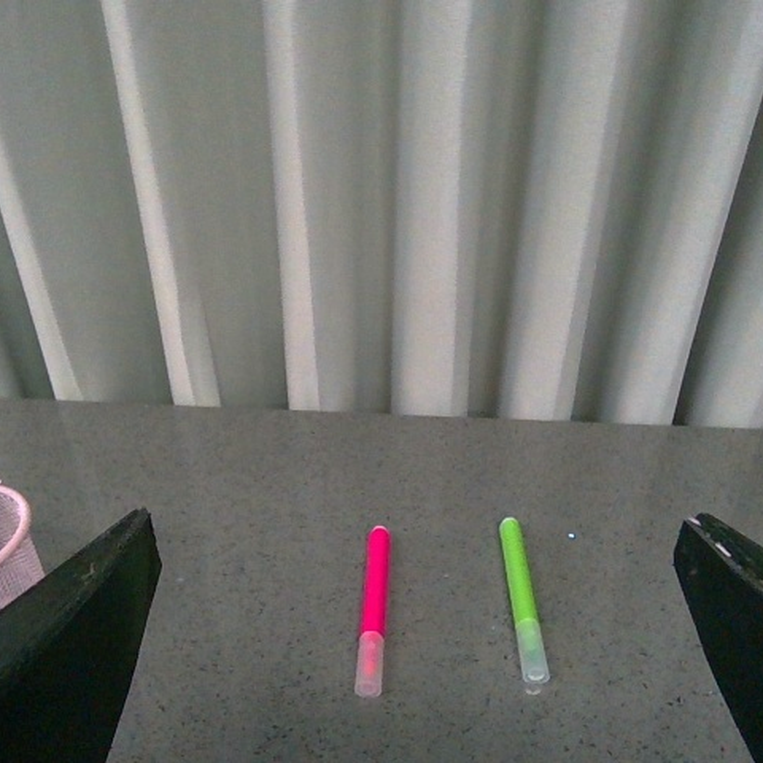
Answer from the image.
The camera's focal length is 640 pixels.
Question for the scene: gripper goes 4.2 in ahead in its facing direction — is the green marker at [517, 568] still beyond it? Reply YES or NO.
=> YES
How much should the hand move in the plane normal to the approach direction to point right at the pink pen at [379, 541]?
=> right by 0.4 in, then down by 10.2 in
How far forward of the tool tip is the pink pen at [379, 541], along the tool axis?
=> 10.7 in
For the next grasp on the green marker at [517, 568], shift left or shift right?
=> right
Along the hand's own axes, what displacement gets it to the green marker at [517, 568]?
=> right by 4.1 in, then down by 10.2 in, then forward by 9.6 in
